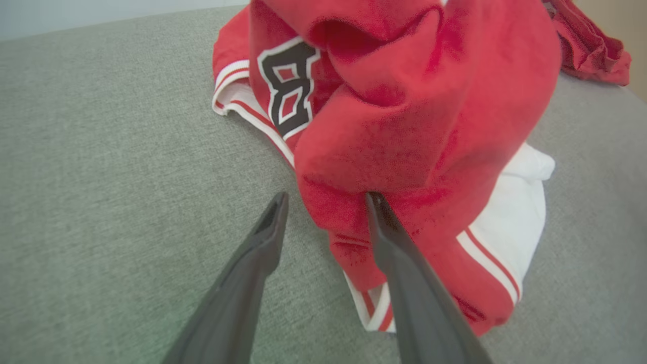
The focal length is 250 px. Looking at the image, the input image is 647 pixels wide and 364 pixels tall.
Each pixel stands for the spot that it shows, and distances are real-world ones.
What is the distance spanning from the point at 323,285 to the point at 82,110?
17.3 cm

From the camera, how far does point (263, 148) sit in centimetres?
14.5

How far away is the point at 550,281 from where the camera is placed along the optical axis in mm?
145

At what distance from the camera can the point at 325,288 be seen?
0.114 meters

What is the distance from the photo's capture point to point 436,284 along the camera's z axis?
0.066 m

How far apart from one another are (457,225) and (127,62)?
23.9 cm

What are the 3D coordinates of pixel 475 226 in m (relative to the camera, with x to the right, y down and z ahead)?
(0.081, 0.018, 0.129)

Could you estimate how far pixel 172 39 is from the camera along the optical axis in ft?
0.643

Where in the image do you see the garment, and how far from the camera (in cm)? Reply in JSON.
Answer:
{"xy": [404, 127], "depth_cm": 7.7}

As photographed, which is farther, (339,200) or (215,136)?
(215,136)

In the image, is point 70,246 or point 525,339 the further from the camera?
point 525,339

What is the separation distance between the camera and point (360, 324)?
11.0 cm

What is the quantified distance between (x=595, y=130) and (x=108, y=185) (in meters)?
0.418

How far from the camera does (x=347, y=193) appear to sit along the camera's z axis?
10.1cm

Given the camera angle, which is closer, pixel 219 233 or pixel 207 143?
pixel 219 233

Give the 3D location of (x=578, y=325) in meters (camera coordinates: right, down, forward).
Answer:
(0.152, 0.080, 0.136)

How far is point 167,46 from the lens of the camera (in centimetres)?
18.8

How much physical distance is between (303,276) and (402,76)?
0.299 ft
